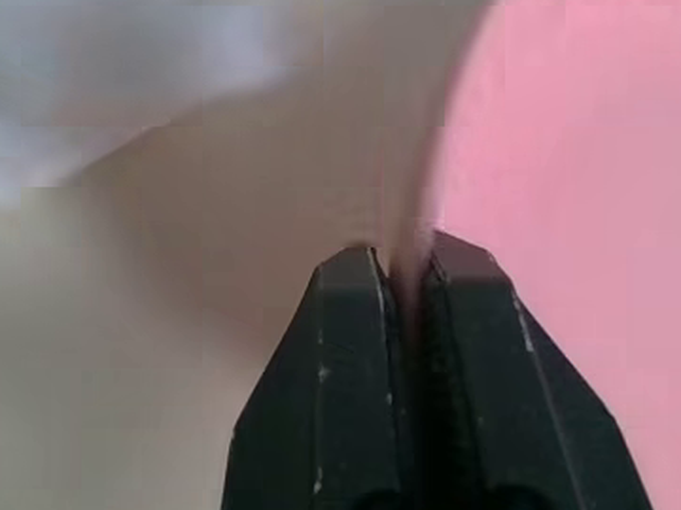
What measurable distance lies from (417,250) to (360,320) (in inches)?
0.70

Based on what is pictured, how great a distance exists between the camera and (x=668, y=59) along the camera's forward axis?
0.541ft

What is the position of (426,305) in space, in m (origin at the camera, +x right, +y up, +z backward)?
(0.009, -0.005, -0.079)

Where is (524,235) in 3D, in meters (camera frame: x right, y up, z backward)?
(0.031, 0.003, -0.126)

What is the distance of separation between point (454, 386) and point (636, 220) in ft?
0.31

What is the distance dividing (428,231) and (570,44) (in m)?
0.07

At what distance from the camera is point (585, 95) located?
146 mm

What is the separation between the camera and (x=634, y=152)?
0.504 feet

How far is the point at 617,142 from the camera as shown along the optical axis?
5.93 inches

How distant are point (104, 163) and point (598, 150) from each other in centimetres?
9.5

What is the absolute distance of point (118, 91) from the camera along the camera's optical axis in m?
0.14

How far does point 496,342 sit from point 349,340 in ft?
0.04

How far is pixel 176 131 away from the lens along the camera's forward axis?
0.486ft

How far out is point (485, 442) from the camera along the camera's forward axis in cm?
6.3

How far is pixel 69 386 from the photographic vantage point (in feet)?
0.42

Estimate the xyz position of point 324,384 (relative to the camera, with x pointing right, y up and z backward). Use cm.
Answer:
(-0.1, -1.1, -6.7)

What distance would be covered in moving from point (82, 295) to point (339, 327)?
75mm

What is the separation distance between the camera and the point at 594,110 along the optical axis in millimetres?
148
